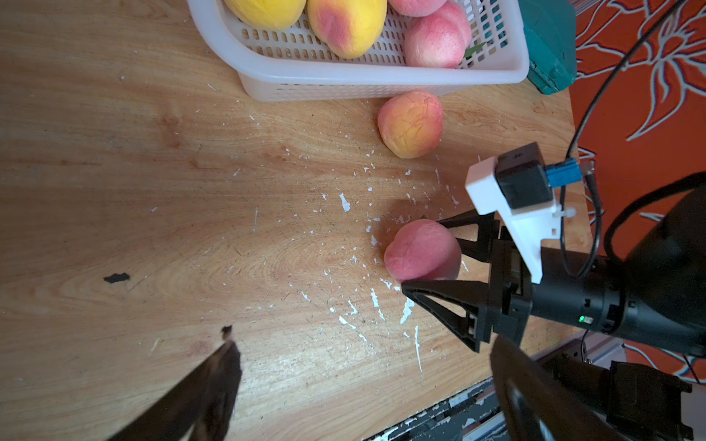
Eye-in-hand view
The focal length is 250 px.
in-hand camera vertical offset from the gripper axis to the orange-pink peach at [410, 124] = up 4.9 cm
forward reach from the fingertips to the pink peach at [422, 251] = 13.0 cm
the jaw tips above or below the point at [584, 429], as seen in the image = above
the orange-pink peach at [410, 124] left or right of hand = right
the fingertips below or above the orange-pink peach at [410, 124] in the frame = below
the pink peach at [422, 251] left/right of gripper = right
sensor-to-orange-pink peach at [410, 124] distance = 25.7 cm
